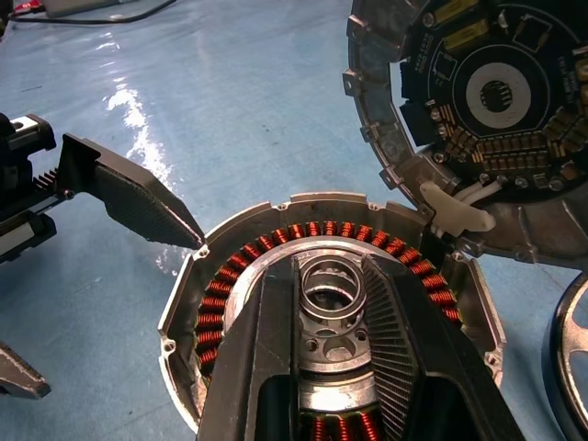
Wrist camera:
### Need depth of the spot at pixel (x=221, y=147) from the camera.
242 millimeters

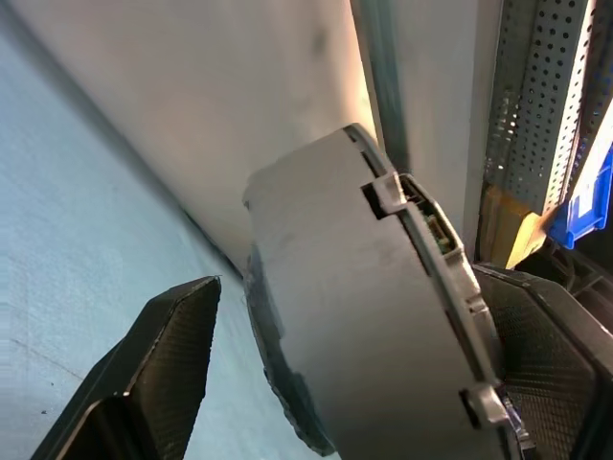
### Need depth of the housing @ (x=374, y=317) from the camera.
72 millimeters

